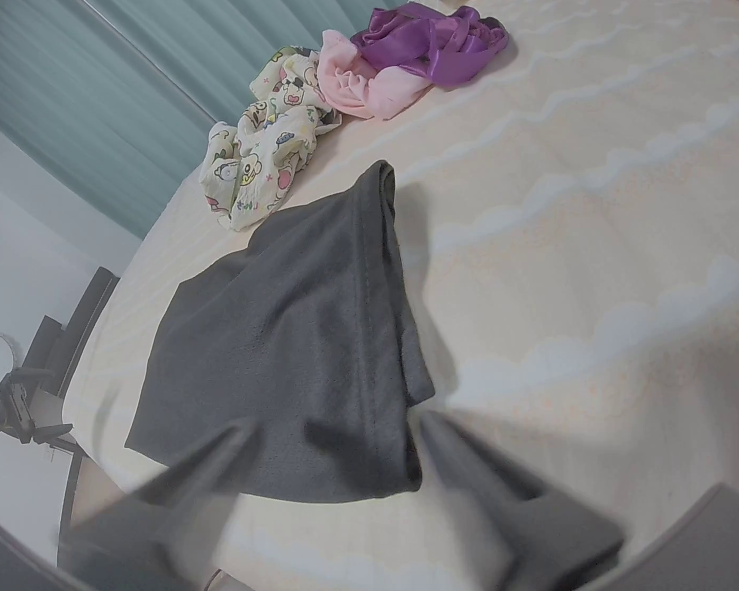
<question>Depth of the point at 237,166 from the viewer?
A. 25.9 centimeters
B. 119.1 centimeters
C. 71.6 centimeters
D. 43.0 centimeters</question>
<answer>A</answer>
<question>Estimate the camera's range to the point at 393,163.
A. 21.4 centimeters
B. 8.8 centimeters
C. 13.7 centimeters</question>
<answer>A</answer>
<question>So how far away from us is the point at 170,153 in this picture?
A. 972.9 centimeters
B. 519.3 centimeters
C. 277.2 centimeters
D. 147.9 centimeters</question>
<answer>D</answer>
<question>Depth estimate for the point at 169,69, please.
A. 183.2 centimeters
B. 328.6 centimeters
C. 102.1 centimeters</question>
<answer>C</answer>
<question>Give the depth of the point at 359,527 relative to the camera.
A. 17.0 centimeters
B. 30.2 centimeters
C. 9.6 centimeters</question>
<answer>C</answer>
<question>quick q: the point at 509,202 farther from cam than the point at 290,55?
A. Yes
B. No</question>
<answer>B</answer>
